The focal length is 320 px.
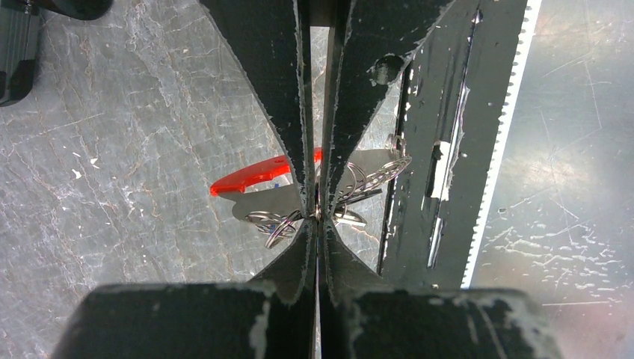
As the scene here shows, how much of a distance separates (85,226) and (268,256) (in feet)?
0.701

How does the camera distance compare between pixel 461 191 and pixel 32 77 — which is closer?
pixel 32 77

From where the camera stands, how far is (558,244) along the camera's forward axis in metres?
0.433

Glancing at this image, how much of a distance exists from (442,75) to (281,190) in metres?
0.269

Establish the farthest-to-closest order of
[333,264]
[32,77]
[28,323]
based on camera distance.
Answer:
1. [28,323]
2. [32,77]
3. [333,264]

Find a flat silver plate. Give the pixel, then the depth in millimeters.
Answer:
(262, 203), 156 millimeters

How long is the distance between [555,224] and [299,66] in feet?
1.546

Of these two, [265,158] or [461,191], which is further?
[461,191]

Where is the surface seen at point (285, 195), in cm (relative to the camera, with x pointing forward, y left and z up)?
(15.7, 1.8, -0.7)

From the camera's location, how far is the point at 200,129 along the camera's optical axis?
0.348m

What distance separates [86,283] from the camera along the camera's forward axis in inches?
15.59

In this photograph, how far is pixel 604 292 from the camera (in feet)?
1.532

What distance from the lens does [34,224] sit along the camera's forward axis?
1.200 feet

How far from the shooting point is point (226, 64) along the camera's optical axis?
328 millimetres

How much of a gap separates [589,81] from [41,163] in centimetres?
61.4

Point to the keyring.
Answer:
[275, 225]

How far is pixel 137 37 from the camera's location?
0.314m

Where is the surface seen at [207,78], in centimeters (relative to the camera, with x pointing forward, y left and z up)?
(33.1, 11.8, 10.5)

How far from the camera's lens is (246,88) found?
33.8cm
